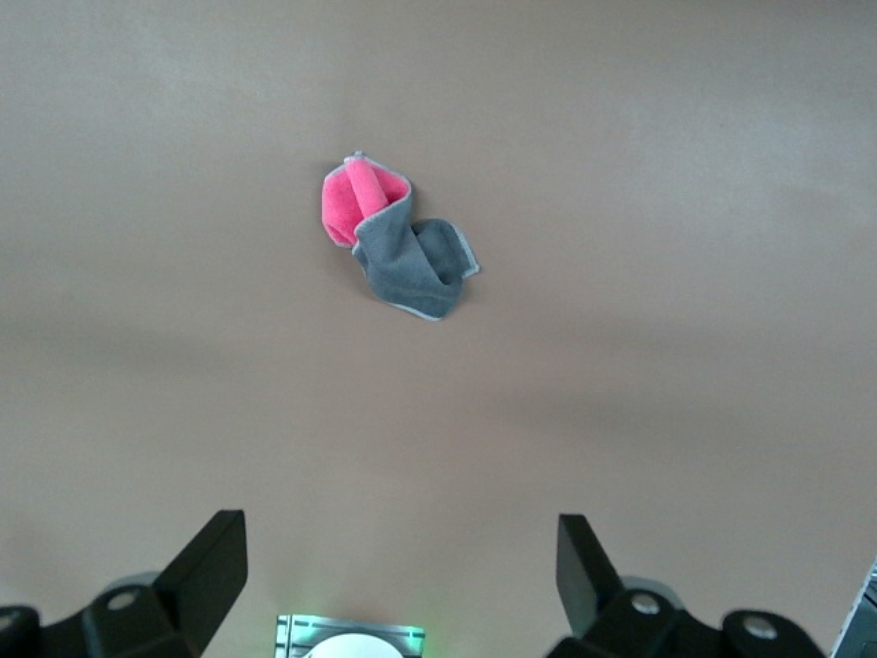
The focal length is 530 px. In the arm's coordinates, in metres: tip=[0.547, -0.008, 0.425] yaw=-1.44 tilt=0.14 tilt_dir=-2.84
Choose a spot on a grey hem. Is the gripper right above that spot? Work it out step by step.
Grey hem: at (415, 307)
Where the gripper would land: (417, 294)
Gap right in the picture ≈ -0.003 m
Gap up in the picture ≈ -0.023 m
Picture right, in the arm's axes = (cos(yaw), sin(yaw)) = (cos(-1.44), sin(-1.44)) = (0.130, -0.991)
Picture up, in the arm's axes = (-sin(yaw), cos(yaw)) = (0.991, 0.130)
Move = gap right · picture right + gap up · picture up = -0.003 · (0.130, -0.991) + (-0.023) · (0.991, 0.130) = (-0.023, 0.000) m
New position = tip + move = (0.547, -0.008) + (-0.023, 0.000) = (0.524, -0.008) m
Distance to move = √((-0.023)² + 0.000²) = 0.023 m
Lined up (within 0.02 m)? 0.023 ≥ 0.02, so no
